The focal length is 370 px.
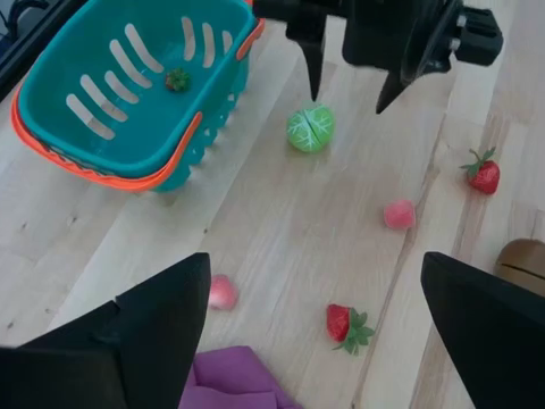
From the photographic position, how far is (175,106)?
1.435 ft

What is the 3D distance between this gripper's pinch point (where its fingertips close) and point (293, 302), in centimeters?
24.9

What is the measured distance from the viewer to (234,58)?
1.106 ft

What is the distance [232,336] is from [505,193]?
1.044ft

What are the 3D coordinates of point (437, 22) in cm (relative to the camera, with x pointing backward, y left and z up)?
(-21.3, -9.8, 10.8)

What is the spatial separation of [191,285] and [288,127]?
1.042 feet

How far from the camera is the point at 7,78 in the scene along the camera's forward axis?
44.2cm

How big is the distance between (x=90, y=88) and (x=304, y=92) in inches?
9.55

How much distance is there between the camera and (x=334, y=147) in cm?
41.0

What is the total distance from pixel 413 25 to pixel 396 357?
0.269 m

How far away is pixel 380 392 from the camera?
1.031 ft

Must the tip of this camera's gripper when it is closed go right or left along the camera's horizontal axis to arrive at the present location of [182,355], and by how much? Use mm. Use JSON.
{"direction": "left", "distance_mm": 35}

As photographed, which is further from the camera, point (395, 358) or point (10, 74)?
point (10, 74)

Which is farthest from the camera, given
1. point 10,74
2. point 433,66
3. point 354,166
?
point 10,74

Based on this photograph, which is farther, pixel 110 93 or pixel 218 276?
pixel 110 93

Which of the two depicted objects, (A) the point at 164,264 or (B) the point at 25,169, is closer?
(A) the point at 164,264

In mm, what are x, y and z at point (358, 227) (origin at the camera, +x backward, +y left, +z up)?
(-373, -88, -24)

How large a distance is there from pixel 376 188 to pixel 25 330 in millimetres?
368

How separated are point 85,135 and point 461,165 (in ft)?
1.351

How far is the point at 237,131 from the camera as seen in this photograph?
0.422 meters

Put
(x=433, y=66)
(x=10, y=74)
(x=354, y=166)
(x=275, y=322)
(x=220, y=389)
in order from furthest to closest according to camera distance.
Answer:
1. (x=10, y=74)
2. (x=354, y=166)
3. (x=275, y=322)
4. (x=220, y=389)
5. (x=433, y=66)

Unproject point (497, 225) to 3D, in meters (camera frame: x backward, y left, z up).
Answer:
(-0.367, -0.232, -0.022)

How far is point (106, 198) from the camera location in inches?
15.54

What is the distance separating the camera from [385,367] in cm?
32.2

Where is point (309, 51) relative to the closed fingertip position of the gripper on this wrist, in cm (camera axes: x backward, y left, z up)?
(-18.0, -1.5, 14.0)

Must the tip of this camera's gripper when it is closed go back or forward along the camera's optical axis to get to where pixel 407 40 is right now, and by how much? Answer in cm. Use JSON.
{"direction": "forward", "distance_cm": 10.0}

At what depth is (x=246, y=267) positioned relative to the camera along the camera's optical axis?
1.184ft
